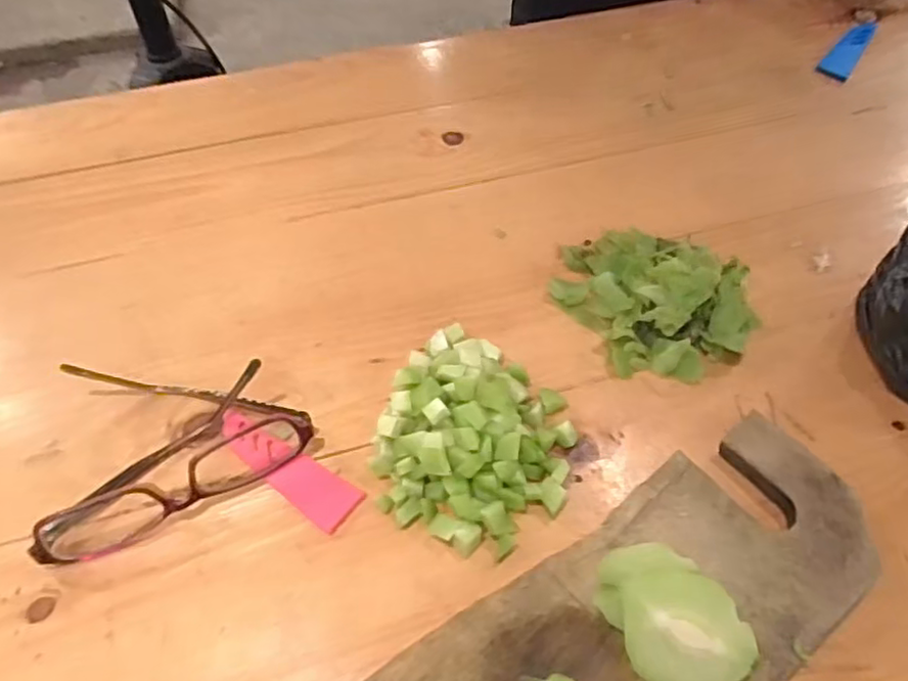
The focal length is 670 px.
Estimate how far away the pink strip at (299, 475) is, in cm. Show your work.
Endpoints: (222, 430), (349, 515)
Real size ~ 7.9 cm
Size in pixels = sqrt((349 - 222)**2 + (515 - 430)**2) = 153 px
Distance from the camera = focal length * real size / size in pixels = 670 * 7.9 / 153 = 34.6 cm
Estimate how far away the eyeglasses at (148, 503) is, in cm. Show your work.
Endpoints: (31, 554), (312, 424)
Real size ~ 15.7 cm
Size in pixels = sqrt((312 - 31)**2 + (554 - 424)**2) = 310 px
Distance from the camera = focal length * real size / size in pixels = 670 * 15.7 / 310 = 33.9 cm
